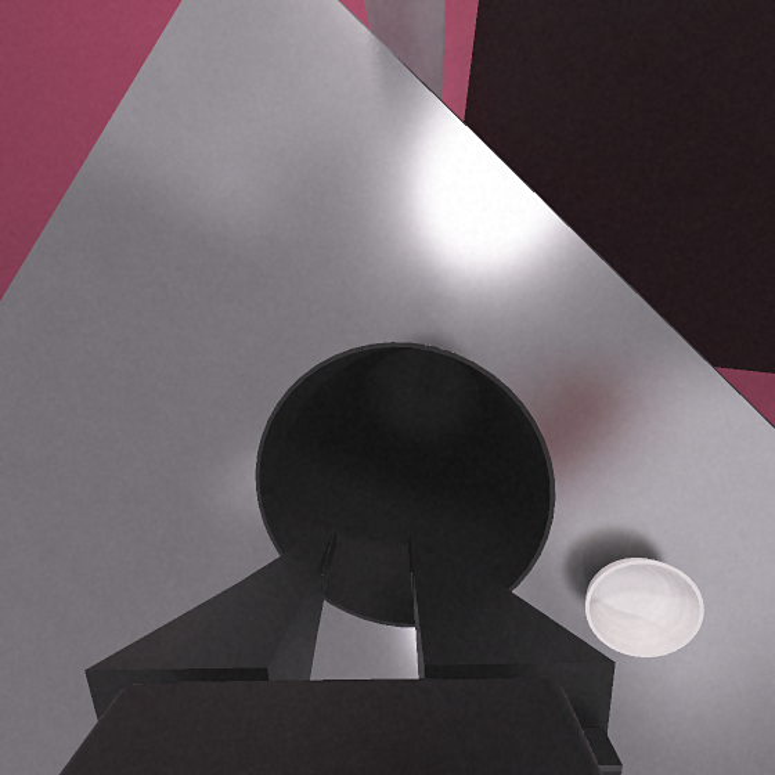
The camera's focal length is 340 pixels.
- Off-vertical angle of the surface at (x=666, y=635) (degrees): 30
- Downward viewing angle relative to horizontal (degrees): 78
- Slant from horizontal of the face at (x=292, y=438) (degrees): 88
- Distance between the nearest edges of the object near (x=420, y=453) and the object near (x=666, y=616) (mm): 140
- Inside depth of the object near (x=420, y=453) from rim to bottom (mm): 161
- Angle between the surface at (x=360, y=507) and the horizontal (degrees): 88
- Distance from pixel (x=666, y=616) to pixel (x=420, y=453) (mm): 247
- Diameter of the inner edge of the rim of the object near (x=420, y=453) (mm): 118
